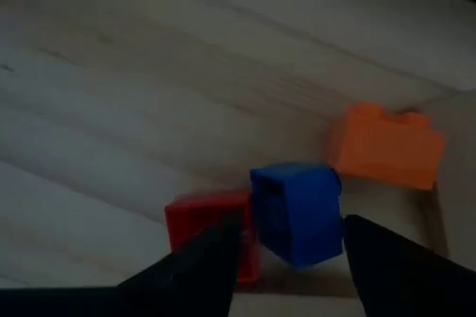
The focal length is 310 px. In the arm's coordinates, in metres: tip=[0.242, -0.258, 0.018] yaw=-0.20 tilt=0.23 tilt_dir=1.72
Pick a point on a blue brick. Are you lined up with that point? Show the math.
Blue brick: at (295, 213)
Spot straight below the gripper: (297, 223)
Offset right in the picture ≈ -0.001 m
Offset up in the picture ≈ 0.006 m
Picture right, in the arm's axes = (cos(yaw), sin(yaw)) = (cos(-0.20), sin(-0.20)) = (0.980, -0.199)
Picture up, in the arm's axes = (-sin(yaw), cos(yaw)) = (0.199, 0.980)
Move = offset right × picture right + offset up × picture up = -0.001 × (0.980, -0.199) + 0.006 × (0.199, 0.980) = (0.000, 0.006) m
Target = tip + move = (0.242, -0.258) + (0.000, 0.006) = (0.242, -0.252) m
Distance to move = √(0.000² + 0.006²) = 0.006 m
Lined up (within 0.02 m)? 0.006 < 0.02, so yes
